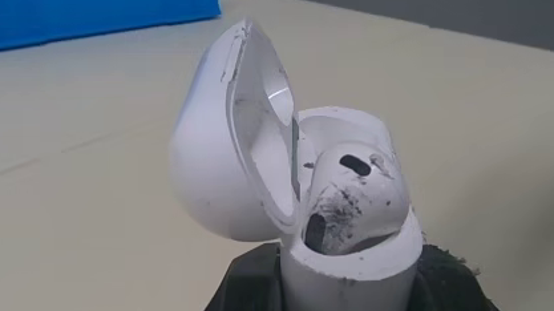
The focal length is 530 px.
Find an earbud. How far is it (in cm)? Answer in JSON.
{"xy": [358, 204], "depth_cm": 6.9}
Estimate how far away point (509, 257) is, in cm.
22.2
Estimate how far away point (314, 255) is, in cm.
6.9
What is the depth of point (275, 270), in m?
0.08
